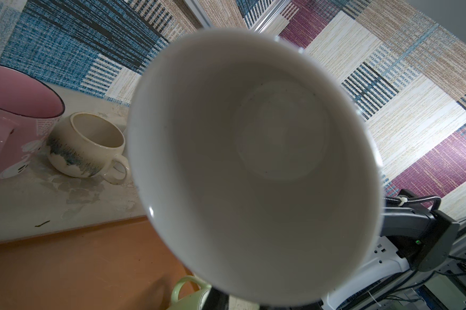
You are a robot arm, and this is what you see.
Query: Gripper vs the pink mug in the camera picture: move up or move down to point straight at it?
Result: up
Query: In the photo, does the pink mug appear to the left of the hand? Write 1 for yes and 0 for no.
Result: 1
